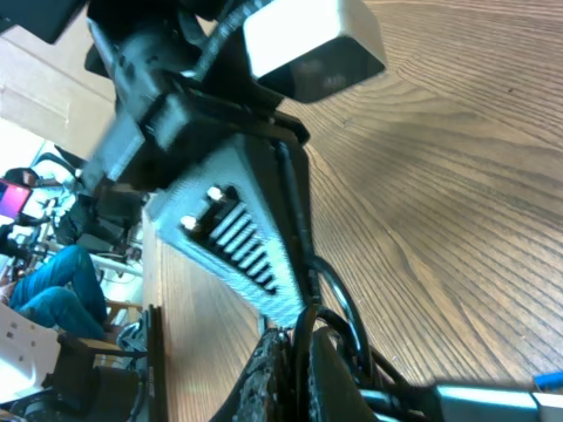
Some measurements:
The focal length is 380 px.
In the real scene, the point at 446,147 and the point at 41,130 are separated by eight hundred twenty-two millimetres, point to point.
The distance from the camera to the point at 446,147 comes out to three hundred twenty millimetres.
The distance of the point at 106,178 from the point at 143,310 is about five hundred thirty-four millimetres.
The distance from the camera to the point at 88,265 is two thousand eighty-three millimetres.
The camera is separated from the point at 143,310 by six hundred forty-three millimetres.
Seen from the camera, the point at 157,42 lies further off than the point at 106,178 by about twenty-six millimetres.
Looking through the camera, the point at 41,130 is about eight hundred twenty-one millimetres away.
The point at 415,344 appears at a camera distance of two hundred sixty-seven millimetres.
